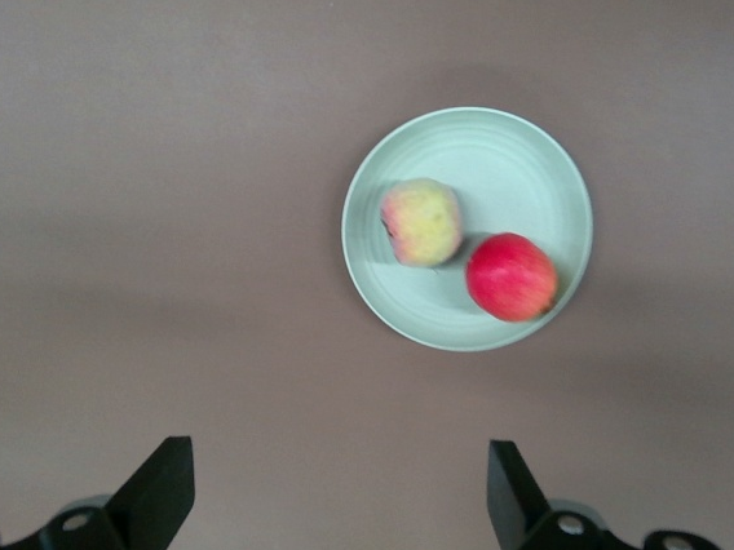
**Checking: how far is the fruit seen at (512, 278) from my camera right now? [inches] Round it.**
around 16 inches

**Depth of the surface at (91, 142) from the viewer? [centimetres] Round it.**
around 51 centimetres

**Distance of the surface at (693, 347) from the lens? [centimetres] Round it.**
around 47 centimetres

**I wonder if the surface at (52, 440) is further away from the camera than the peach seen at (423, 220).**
yes

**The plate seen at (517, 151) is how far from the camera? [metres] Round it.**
around 0.45 metres

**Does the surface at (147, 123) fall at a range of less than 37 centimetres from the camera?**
no

